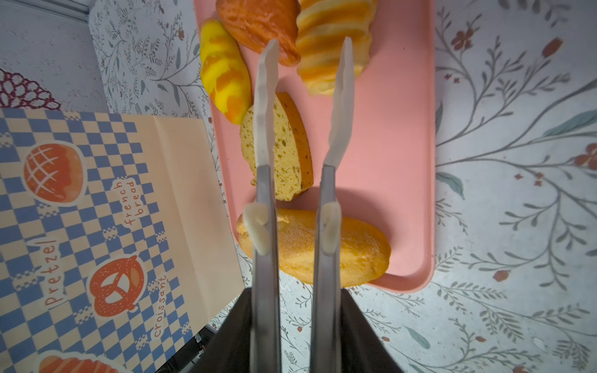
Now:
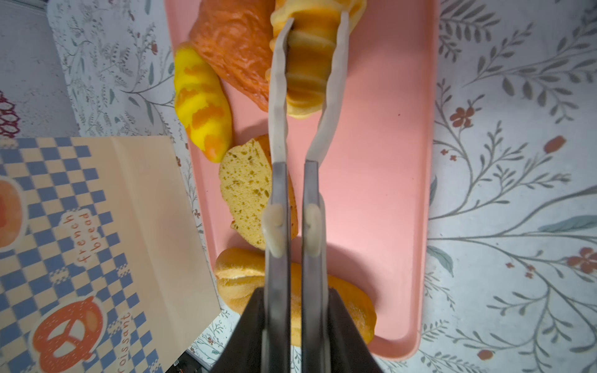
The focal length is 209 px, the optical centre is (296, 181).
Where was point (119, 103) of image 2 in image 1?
[149, 91]
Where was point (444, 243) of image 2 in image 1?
[453, 167]
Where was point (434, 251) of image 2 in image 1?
[444, 177]
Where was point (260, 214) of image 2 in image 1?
[277, 166]
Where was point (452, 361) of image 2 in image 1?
[469, 289]
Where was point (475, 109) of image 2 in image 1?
[474, 29]
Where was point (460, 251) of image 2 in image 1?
[469, 172]
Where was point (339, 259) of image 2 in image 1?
[354, 202]
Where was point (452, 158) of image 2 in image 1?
[456, 80]
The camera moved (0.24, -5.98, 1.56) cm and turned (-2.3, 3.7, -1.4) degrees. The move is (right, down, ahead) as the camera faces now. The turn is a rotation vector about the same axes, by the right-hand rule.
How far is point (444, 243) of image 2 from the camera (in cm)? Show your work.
Match in image 1: (453, 167)
Lens distortion: small
Without the rotation = (453, 167) rotated by (2.3, -3.7, 1.4) degrees = (434, 163)
Shift in y = 163 - 243 = -80 px
Pixels from centre = 163 - 181 = -18 px
Depth = (focal length * move down - pixels from centre * move ahead) / shift = (209 * (-5.98) - (-18) * 1.56) / (-80) = (-1249.82 - (-28.08)) / (-80) = -1221.74 / (-80) = 15.3 cm
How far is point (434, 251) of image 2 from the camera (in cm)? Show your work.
Match in image 1: (444, 177)
Lens distortion: small
Without the rotation = (444, 177) rotated by (2.3, -3.7, 1.4) degrees = (425, 172)
Shift in y = 172 - 251 = -79 px
Pixels from centre = 172 - 181 = -9 px
Depth = (focal length * move down - pixels from centre * move ahead) / shift = (209 * (-5.98) - (-9) * 1.56) / (-79) = (-1249.82 - (-14.04)) / (-79) = -1235.78 / (-79) = 15.6 cm
